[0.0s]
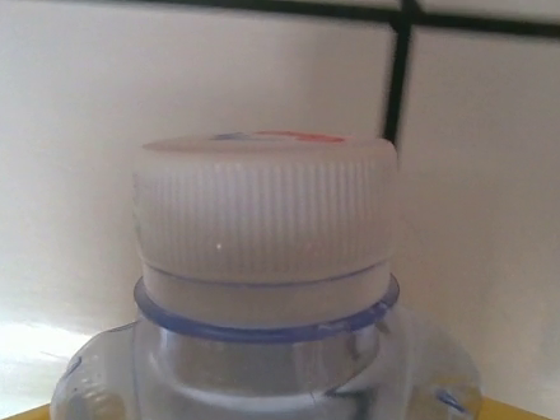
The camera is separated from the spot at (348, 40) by 10 centimeters.
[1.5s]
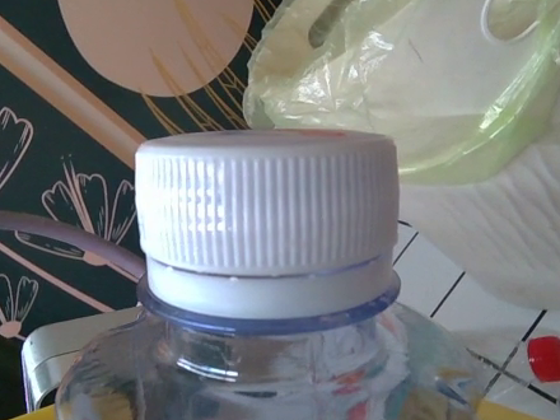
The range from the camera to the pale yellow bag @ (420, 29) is 26 centimeters.
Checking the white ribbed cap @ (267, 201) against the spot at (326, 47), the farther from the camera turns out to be the spot at (326, 47).
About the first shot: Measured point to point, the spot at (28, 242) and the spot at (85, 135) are 3 centimeters apart.
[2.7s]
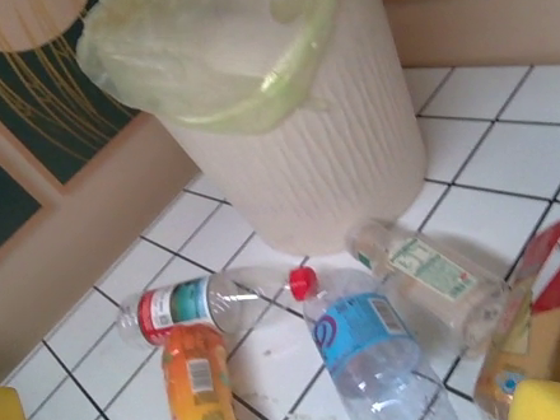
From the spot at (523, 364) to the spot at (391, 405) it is 9 centimeters.
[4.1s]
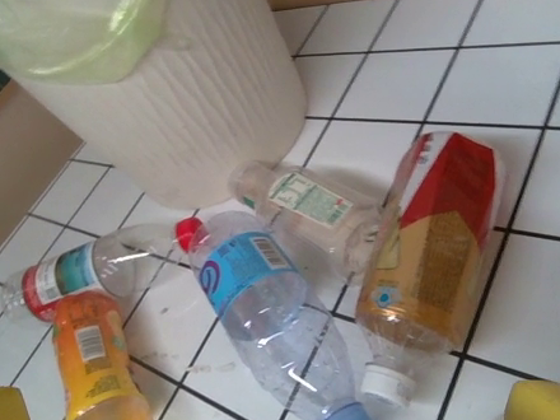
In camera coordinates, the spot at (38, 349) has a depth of 51 centimeters.
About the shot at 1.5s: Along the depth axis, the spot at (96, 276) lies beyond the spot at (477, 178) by 33 centimeters.
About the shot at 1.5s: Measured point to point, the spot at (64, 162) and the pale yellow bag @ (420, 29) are 50 centimeters apart.
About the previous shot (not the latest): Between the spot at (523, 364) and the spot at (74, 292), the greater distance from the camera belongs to the spot at (74, 292).
